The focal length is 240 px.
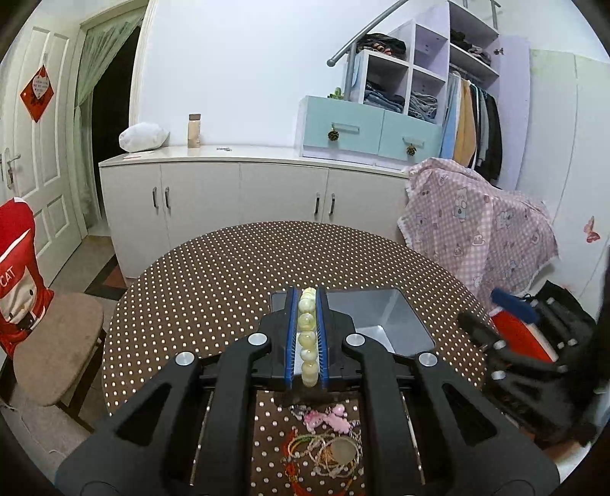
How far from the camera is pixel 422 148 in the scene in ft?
3.422

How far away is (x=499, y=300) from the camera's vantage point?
0.159 m

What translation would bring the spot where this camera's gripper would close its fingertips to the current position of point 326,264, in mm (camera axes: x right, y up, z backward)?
(34, -12, -259)

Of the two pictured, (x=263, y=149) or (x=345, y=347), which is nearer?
(x=345, y=347)

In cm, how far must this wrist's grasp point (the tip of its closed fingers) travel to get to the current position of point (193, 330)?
17.8

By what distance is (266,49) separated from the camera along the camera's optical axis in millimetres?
1033

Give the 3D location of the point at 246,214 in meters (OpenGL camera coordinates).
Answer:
(-0.262, 0.098, -1.007)

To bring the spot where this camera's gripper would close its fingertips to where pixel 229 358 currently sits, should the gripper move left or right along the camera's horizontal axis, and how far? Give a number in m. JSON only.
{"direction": "left", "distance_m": 0.023}

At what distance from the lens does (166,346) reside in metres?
0.203

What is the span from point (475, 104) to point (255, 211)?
1322 mm

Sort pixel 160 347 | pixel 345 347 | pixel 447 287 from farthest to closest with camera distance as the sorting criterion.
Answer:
pixel 447 287
pixel 160 347
pixel 345 347

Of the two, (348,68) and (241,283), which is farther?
(348,68)

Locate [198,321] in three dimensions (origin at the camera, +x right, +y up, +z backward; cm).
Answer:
(-12.7, -10.0, -24.5)

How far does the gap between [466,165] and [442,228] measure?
46.4 centimetres

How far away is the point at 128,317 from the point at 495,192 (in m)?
1.179

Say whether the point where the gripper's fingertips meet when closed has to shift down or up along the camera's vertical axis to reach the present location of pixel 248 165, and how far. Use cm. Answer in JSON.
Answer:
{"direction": "up", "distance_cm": 32.6}

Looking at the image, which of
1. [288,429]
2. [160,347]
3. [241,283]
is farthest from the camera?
[241,283]

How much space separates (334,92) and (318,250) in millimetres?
1170

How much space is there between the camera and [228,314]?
0.265m

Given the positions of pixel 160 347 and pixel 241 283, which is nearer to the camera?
pixel 160 347

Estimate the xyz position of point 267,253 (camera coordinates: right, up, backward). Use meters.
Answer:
(-0.067, -0.029, -0.397)

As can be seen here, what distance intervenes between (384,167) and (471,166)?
53.8 centimetres

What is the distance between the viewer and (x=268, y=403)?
17.2 centimetres

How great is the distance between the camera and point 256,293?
0.307 meters

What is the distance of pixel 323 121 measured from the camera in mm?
954

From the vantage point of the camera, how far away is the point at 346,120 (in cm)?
96.2

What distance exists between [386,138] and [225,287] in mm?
1021
